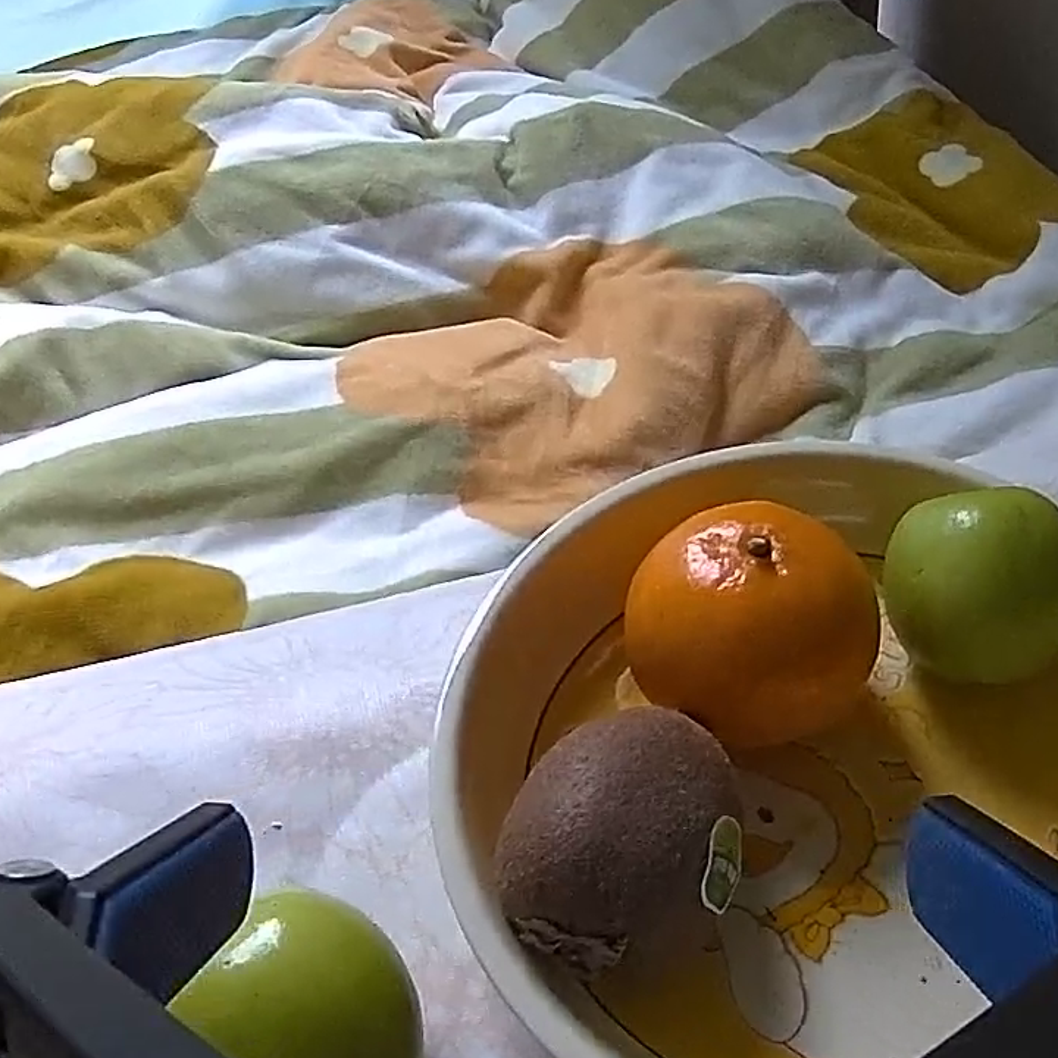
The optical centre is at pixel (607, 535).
**Tell me the coordinates of the kiwi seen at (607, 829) in the camera's frame of reference, where the axes are x right, y down, z forward, in m.**
(0.006, 0.053, 0.215)

